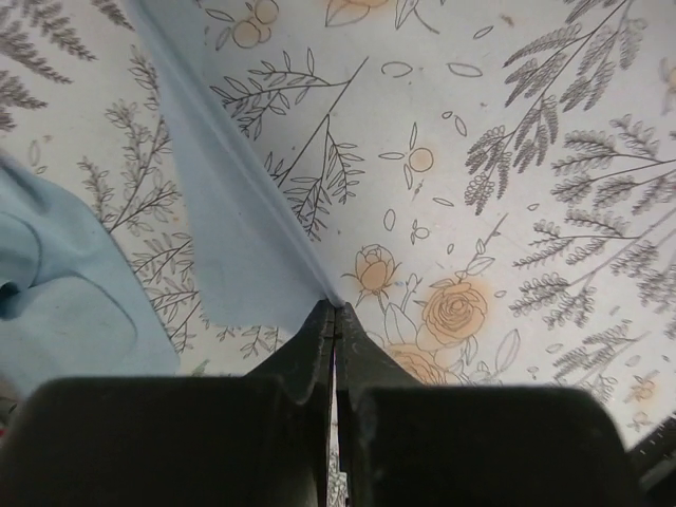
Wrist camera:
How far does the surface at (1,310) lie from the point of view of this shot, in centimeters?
About 17.0 centimeters

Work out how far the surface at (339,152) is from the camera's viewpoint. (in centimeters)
About 15.5 centimeters

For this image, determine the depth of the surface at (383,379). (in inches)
About 3.1 inches

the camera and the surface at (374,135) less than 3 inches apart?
No

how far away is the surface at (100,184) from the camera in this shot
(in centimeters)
About 15.7 centimeters

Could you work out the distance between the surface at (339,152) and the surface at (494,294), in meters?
About 0.087 meters

